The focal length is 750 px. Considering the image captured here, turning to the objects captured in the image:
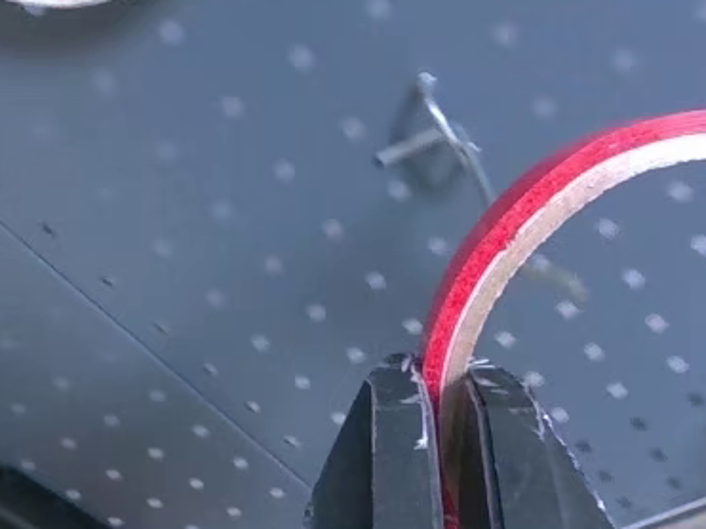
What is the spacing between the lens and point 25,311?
0.859 feet

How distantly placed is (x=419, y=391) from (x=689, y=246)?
7.29 inches

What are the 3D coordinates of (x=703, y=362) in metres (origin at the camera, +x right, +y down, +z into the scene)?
(0.136, 0.038, 0.285)

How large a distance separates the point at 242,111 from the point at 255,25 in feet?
0.081

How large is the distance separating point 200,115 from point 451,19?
76 mm

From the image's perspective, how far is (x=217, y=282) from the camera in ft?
0.847

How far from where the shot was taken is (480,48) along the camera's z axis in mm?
219

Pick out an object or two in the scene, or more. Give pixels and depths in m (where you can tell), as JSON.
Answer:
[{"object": "thin red tape ring", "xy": [689, 143]}, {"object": "bare metal hook", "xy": [444, 132], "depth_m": 0.230}]

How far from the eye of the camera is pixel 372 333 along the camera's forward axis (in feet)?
0.892

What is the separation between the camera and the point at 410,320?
269 millimetres

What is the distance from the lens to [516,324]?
27.3cm

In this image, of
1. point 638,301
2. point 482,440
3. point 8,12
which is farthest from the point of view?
point 638,301

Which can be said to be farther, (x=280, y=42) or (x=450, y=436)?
(x=280, y=42)

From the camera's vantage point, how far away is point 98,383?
0.920 ft

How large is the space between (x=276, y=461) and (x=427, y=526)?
0.235 meters

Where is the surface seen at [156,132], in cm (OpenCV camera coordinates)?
(-5.7, -3.8, 22.8)

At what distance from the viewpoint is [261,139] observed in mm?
231
